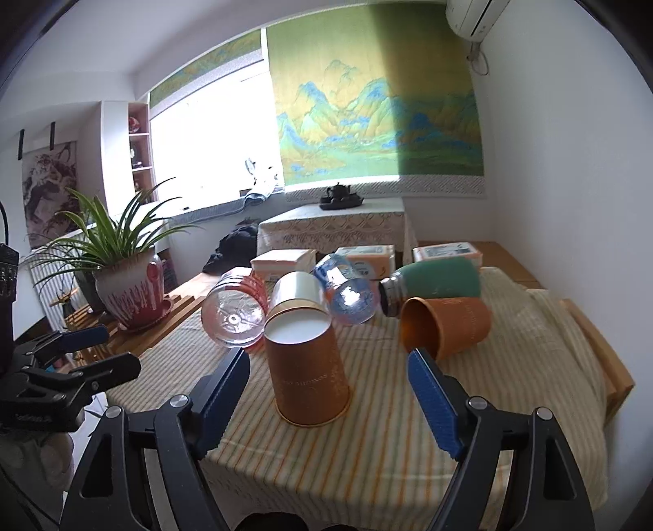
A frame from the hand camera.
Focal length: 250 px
closest to cam between the green flask at pixel (x=432, y=281) and the blue-patterned cup at pixel (x=347, y=294)?

green flask

which one closer to camera, the orange paper cup at pixel (x=306, y=369) or the point at (x=359, y=370)?

orange paper cup at pixel (x=306, y=369)

Tell me how far into the scene the point at (x=491, y=295) sits, measured from the camera. In cm, please. A rough figure will do. Just the number.

33

